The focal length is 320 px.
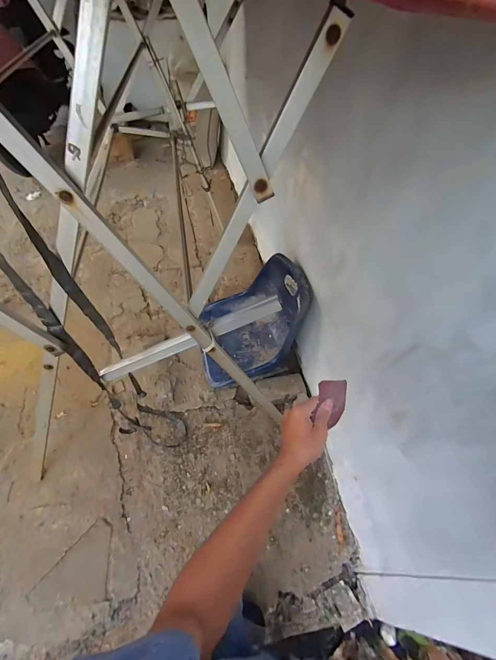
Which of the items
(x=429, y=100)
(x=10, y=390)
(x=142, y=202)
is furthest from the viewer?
(x=142, y=202)

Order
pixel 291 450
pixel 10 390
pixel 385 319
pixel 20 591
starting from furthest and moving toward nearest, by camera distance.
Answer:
pixel 10 390
pixel 20 591
pixel 385 319
pixel 291 450

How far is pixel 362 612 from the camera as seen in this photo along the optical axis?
3.996 ft

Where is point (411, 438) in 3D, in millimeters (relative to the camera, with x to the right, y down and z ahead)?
(420, 279, 819)

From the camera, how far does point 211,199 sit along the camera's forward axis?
6.186ft

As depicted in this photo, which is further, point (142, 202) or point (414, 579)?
point (142, 202)

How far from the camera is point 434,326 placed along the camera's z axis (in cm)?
66.1

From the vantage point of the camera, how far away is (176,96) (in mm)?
1552

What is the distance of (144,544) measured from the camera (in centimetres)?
120.0

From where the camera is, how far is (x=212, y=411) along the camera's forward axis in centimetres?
142.3

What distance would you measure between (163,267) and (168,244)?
23.5 cm

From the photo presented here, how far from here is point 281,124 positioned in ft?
1.675

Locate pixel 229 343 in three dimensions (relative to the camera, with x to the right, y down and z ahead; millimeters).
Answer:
(-86, 62, 1482)

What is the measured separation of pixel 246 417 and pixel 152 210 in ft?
5.274

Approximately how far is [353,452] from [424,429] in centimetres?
44.7

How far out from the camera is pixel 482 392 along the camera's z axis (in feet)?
1.896

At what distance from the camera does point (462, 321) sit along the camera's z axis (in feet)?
1.944

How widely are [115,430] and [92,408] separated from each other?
14.4cm

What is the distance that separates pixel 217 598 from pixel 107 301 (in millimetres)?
1610

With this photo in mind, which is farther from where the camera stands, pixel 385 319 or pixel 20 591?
pixel 20 591

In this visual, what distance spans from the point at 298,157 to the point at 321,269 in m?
0.461

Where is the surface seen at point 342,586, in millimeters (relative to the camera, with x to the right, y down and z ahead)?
(377, 1028, 1270)
